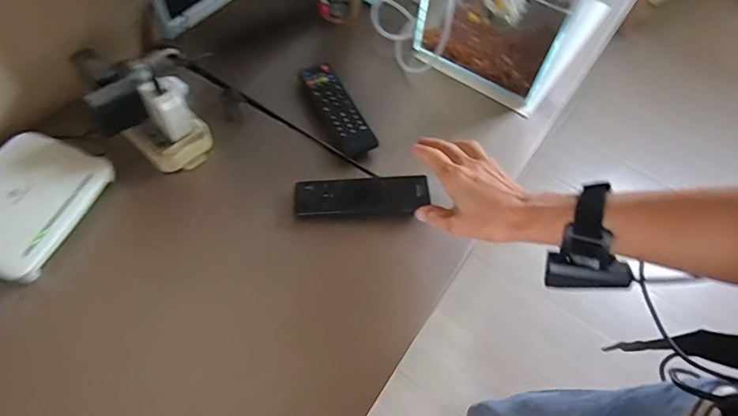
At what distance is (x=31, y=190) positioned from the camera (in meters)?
0.48

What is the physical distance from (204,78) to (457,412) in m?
0.96

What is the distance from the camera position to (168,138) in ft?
1.72

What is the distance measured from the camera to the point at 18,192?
48.1 centimetres

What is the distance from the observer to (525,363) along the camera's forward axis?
120.0 cm

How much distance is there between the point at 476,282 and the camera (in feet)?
4.07

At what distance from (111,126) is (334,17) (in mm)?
347

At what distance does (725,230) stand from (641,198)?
0.06 m

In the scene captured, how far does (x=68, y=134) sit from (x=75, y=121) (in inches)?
0.77

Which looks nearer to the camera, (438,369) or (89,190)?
(89,190)

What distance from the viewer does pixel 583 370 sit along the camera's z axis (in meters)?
1.17

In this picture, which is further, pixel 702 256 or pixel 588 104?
pixel 588 104

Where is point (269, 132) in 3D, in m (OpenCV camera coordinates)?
(-0.123, -0.093, 0.579)

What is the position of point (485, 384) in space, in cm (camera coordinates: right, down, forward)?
(29.5, 44.7, 119.0)

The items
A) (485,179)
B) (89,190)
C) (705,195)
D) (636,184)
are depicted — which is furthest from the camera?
(636,184)

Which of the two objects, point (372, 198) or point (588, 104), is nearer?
point (372, 198)

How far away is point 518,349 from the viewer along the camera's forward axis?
3.965 feet

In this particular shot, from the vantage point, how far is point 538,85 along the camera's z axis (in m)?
0.60

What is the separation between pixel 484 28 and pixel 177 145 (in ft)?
1.40

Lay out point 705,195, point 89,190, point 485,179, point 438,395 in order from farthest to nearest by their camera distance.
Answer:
point 438,395 > point 89,190 > point 485,179 > point 705,195

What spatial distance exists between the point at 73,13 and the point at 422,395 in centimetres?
103.3

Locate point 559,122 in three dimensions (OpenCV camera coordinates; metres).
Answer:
(0.644, -0.290, 1.587)

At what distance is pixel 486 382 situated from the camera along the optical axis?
119.1cm
